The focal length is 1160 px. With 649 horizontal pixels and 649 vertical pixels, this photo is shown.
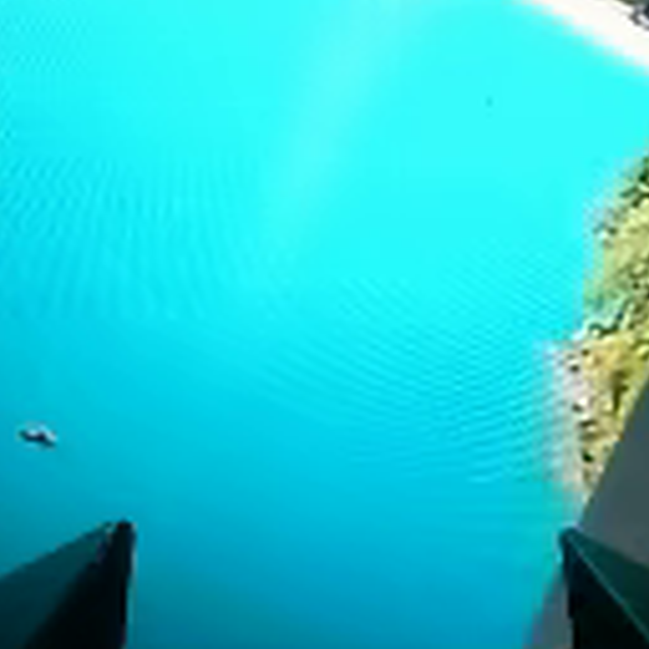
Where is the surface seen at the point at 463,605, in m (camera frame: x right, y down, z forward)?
(0.050, 0.102, 0.425)

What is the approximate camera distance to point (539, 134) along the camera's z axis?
0.348m

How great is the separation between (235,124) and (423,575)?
7.01 inches

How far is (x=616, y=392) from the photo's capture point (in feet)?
1.271

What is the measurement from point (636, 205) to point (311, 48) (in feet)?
0.363

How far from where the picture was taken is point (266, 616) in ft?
1.386

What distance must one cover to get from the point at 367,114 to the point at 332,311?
0.213 feet

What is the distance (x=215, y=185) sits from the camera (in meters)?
0.349

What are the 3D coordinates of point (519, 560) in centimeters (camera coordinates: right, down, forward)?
(6.9, 8.3, 41.7)

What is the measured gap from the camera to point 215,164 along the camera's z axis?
34.6cm

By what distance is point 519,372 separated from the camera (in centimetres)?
38.3

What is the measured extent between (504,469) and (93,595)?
0.247 metres

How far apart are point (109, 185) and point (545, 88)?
5.20 inches

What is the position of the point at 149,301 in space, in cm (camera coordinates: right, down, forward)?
(-5.5, -0.7, 36.5)

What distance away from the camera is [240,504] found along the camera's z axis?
0.400m

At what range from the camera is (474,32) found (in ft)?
1.095

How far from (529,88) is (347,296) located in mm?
84

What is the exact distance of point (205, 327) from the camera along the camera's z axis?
37.0 cm
